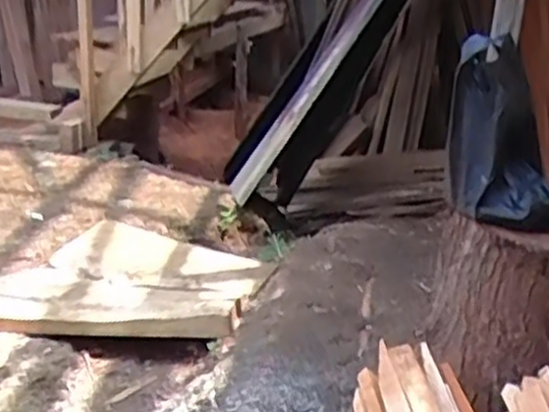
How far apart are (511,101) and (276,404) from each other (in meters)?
0.778

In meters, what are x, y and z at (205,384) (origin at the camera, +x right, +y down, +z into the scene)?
(-0.153, 0.398, 1.697)

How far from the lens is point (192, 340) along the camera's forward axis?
6.180ft

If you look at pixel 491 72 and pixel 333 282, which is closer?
pixel 491 72

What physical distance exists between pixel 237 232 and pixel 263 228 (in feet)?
0.639

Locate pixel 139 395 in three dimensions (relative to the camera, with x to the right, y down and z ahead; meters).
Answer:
(-0.312, 0.440, 1.765)

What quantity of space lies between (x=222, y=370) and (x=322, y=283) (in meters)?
0.493

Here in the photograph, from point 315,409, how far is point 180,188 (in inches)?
51.92

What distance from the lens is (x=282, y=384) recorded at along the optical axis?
1628 mm

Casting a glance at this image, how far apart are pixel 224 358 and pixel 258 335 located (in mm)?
103

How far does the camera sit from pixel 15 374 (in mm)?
1701

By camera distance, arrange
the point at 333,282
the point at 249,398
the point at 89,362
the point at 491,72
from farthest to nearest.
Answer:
1. the point at 333,282
2. the point at 89,362
3. the point at 249,398
4. the point at 491,72

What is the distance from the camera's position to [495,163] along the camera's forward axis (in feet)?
3.849

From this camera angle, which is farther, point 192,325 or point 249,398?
point 192,325

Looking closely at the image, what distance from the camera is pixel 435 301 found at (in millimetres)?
1320

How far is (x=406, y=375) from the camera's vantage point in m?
0.983

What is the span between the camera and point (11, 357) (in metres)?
1.755

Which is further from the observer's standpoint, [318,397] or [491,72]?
[318,397]

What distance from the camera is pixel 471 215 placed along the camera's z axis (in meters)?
1.217

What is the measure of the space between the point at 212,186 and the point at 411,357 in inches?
68.63

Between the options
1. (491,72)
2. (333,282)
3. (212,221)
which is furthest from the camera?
(212,221)

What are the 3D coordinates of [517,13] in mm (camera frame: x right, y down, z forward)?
(855, -680, 2679)

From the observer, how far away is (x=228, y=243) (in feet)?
8.405
